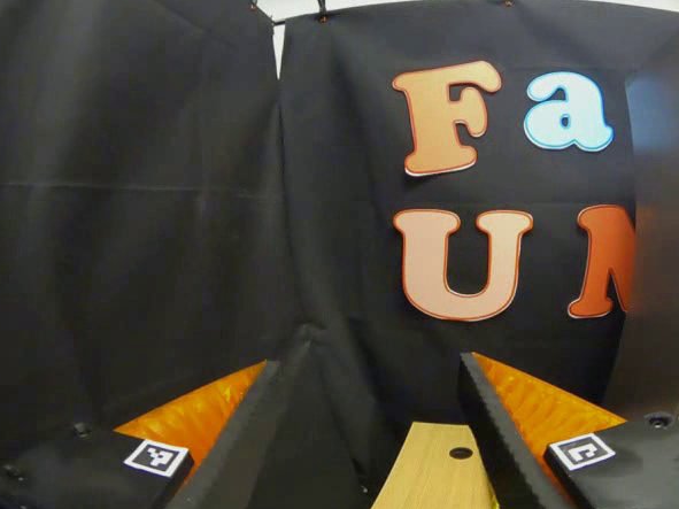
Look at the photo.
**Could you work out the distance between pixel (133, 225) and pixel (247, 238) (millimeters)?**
298 millimeters

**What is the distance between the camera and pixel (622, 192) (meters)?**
0.683 meters

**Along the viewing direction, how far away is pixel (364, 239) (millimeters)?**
960 millimeters

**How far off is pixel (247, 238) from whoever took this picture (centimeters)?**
79.9 centimeters

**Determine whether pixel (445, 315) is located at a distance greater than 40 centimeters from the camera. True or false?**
true

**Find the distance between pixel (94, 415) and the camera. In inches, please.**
16.5 inches

